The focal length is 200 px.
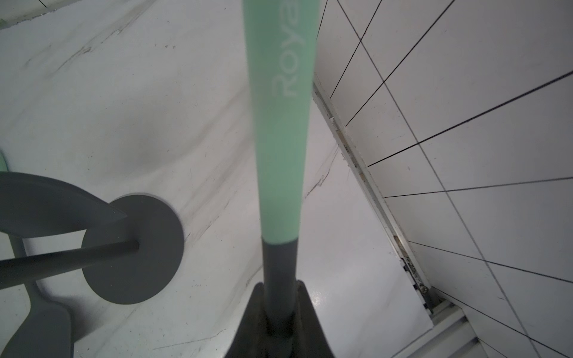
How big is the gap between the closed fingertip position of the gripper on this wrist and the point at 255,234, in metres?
0.21

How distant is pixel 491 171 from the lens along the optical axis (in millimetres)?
166

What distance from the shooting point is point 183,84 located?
0.33 metres

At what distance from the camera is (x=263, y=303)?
7.7 centimetres

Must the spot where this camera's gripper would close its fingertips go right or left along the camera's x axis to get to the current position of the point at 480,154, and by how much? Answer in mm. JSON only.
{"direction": "right", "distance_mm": 170}

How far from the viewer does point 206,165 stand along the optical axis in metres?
0.31

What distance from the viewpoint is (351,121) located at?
1.119 feet

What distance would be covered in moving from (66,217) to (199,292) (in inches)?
6.91

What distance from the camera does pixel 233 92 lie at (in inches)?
13.17

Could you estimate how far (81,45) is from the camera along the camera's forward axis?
0.33m

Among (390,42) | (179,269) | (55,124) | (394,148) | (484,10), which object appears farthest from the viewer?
(55,124)

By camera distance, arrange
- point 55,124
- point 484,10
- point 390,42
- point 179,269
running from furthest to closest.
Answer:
point 55,124 → point 179,269 → point 390,42 → point 484,10

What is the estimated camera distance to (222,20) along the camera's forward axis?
0.35 metres

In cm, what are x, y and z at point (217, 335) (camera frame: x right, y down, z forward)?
(-8.4, 20.1, 27.6)

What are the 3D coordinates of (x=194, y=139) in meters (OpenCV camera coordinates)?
(-0.134, -0.059, 0.318)

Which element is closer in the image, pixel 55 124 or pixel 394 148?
pixel 394 148

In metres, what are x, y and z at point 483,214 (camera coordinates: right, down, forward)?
(0.191, 0.031, 0.186)

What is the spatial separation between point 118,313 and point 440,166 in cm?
43.6

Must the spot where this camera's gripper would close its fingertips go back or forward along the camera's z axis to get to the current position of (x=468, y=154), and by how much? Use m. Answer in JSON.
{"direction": "forward", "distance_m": 0.083}

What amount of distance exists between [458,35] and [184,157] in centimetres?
33.5

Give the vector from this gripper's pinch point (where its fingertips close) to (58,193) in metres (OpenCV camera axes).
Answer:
(-0.176, -0.040, 0.064)

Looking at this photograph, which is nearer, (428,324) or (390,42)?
(390,42)

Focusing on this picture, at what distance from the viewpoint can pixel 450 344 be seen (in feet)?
0.90

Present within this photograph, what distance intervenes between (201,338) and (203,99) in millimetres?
331

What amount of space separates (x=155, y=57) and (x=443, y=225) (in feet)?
1.57

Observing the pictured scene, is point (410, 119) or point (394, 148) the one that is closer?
point (410, 119)

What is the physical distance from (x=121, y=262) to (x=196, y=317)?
0.13 m
